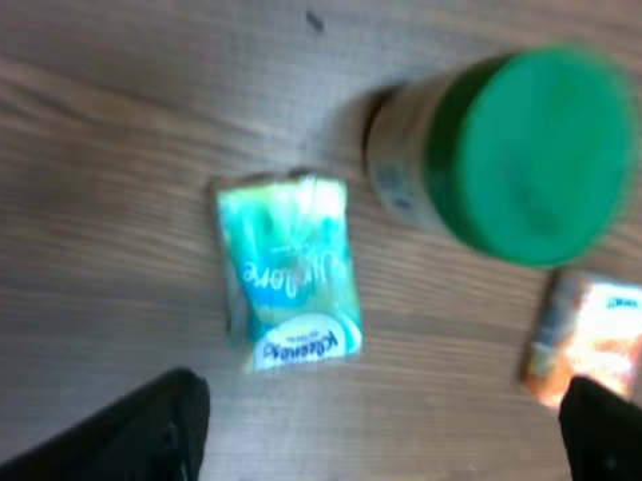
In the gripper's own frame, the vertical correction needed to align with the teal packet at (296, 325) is 2.9 centimeters down.
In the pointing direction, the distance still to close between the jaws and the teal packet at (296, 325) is 6.3 centimeters.
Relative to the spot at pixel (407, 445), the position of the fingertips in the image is higher.
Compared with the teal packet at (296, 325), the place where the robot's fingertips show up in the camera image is lower.
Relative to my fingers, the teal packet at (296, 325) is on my left.
